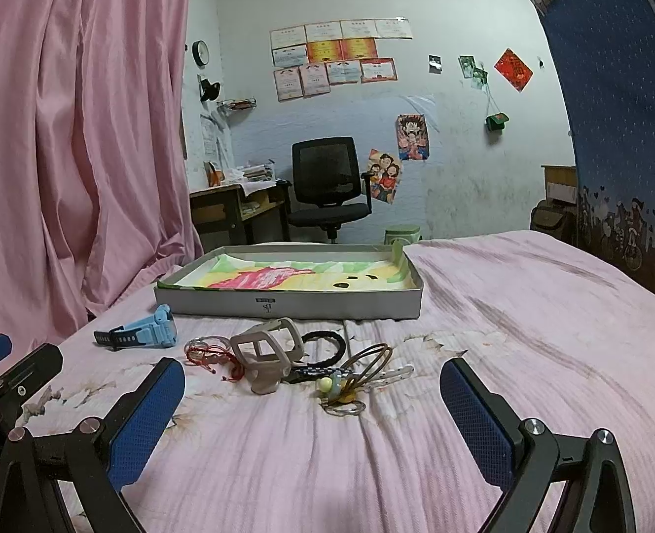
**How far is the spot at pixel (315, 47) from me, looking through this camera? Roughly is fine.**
189 centimetres

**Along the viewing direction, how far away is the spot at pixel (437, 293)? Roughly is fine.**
38 centimetres

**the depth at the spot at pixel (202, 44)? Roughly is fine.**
148 centimetres

